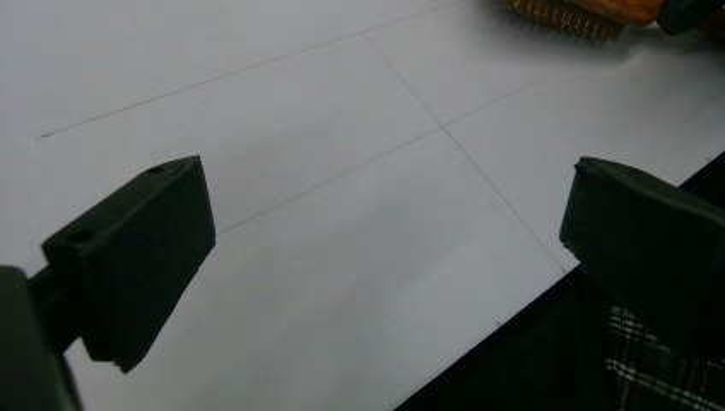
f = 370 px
Prompt: The surface at 286,86 and the surface at 202,271: distance, in centimeters? Just the number.
Response: 12.0

Prompt: Estimate how far from the lens the surface at 202,271 is. Give it in centimeters. Just the number.
Response: 16.8

Prompt: How far away from the viewer does the surface at 559,389 sit, in centimeters? Just the number.
Response: 16.8

Prompt: Say the depth of the surface at 221,324. Give it in centimeters. Just the number.
Response: 15.9

Prompt: Check whether the distance from the camera to the surface at 611,77 exceeds 20 centimetres. True or false?
Response: True

Prompt: Report the depth value at the surface at 578,331. Give it in centimeters. Just the number.
Response: 18.0

Prompt: For the log: distance between the surface at 221,324 and the surface at 578,331, in centimeters? Just the number.
Response: 16.8

Prompt: For this image, is the camera closer to the surface at 568,43 or not, when compared with the surface at 286,86? True or false?
Response: False

